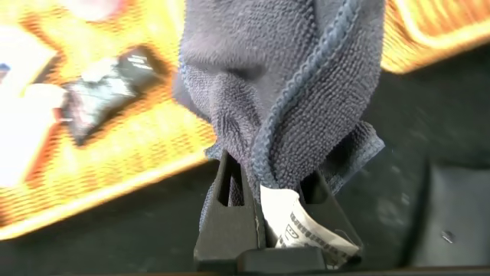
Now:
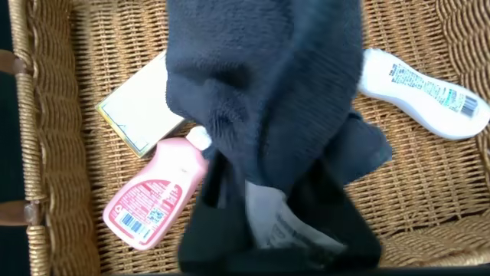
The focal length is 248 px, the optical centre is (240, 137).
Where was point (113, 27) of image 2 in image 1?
out of view
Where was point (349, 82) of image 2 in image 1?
on the gripper
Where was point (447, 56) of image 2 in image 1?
out of view
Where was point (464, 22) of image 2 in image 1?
out of view
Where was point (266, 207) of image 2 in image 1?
moved
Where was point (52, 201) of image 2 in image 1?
out of view
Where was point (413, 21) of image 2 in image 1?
out of view
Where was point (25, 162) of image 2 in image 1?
out of view
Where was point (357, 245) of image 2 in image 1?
on the gripper
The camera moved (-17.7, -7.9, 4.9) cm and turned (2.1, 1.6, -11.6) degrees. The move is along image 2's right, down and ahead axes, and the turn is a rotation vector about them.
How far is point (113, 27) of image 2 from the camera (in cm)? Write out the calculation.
Match in image 1: out of view, so can't triangulate
Depth ~ 25.0 cm
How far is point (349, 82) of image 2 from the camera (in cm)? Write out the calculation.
Match in image 1: it moves with the camera, so can't triangulate
Depth ~ 6.8 cm
